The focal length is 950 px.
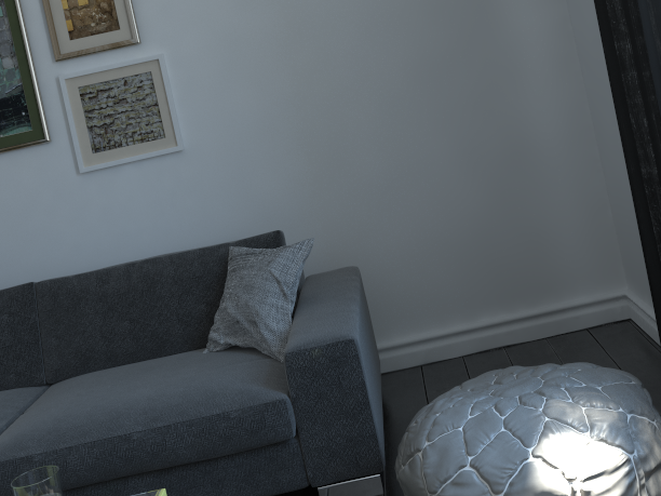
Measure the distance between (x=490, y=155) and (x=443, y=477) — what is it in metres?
1.86

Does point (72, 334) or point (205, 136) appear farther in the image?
point (205, 136)

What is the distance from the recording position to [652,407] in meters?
2.41

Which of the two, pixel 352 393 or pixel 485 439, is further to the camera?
pixel 352 393

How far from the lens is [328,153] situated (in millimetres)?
3905

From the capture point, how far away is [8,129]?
155 inches

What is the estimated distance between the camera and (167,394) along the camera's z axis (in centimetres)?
304

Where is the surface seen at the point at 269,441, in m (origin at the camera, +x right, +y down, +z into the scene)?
(-0.17, 0.54, 2.88)

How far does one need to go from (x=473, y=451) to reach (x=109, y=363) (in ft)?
5.74

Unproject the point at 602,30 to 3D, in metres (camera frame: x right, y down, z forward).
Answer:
(0.78, -0.62, 2.64)

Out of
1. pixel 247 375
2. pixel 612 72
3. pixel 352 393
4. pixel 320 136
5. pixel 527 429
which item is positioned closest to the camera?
pixel 527 429

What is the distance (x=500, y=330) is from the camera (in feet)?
13.1

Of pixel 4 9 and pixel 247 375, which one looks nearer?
pixel 247 375

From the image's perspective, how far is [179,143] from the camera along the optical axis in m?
3.90

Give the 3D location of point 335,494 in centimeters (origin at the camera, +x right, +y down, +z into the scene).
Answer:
(2, 70, 295)

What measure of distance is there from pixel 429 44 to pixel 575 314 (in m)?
1.26

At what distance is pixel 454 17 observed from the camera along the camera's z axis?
12.4 ft

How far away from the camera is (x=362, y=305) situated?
11.4ft

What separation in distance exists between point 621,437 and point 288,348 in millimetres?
1021

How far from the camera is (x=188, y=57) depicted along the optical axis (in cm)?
385

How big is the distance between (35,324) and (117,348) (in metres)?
0.33

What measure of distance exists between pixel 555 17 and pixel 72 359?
2.28 m

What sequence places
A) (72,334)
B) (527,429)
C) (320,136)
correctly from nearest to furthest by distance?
1. (527,429)
2. (72,334)
3. (320,136)
